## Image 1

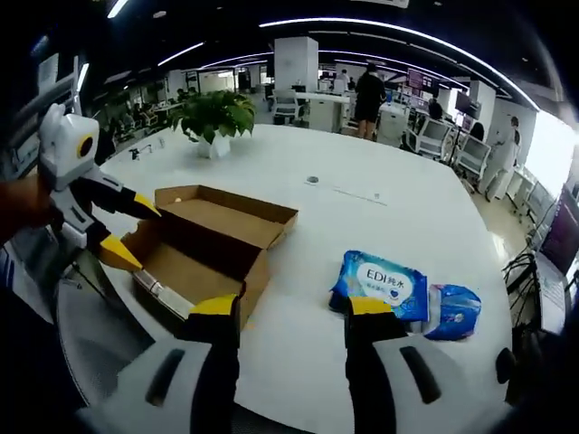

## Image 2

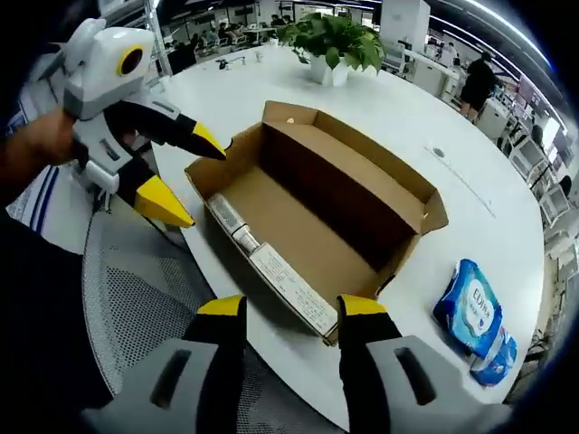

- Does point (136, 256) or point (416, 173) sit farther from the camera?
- point (416, 173)
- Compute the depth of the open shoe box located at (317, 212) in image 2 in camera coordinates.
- 299mm
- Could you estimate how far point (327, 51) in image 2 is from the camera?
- 397mm
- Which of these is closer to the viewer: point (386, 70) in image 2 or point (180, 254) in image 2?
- point (180, 254) in image 2
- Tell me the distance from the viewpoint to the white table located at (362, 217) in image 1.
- 469mm
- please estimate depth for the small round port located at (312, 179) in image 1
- 609mm
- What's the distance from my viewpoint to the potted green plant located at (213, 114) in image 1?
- 611mm
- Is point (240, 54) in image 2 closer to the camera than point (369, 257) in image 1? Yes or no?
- no
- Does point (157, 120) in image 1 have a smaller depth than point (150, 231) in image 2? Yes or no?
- no
